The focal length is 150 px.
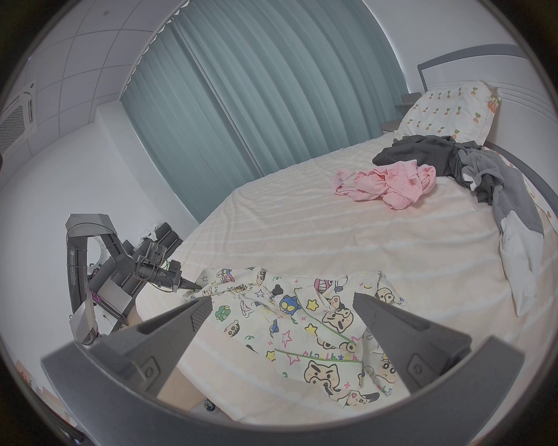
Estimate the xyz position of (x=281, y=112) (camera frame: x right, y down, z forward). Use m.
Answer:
(0.023, -1.050, 1.225)

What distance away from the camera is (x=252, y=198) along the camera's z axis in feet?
3.502

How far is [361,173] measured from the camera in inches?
17.97

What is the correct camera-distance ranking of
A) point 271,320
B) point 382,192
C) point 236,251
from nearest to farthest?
point 271,320 → point 382,192 → point 236,251

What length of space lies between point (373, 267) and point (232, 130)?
1.740 meters

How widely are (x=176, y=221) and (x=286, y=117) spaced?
226.2cm

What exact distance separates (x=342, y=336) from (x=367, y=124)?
5.337 ft

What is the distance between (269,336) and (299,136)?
1.533 m

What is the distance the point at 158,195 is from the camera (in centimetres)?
201.9

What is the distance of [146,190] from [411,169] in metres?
2.899

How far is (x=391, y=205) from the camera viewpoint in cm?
35.6

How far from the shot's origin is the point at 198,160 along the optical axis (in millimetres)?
1766

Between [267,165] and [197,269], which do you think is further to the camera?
[267,165]

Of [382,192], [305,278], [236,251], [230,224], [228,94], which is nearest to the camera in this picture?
[305,278]

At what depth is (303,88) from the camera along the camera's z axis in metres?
1.047

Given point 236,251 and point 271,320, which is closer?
point 271,320

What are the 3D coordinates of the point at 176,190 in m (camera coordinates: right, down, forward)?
(-1.717, -0.547, 2.212)

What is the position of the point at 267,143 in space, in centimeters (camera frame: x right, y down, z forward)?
(-11.7, -83.6, 145.3)

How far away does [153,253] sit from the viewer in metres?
0.378

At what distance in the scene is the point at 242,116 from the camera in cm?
132.2

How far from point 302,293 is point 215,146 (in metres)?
1.867

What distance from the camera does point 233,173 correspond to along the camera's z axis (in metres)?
1.773

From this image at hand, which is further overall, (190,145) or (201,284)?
(190,145)
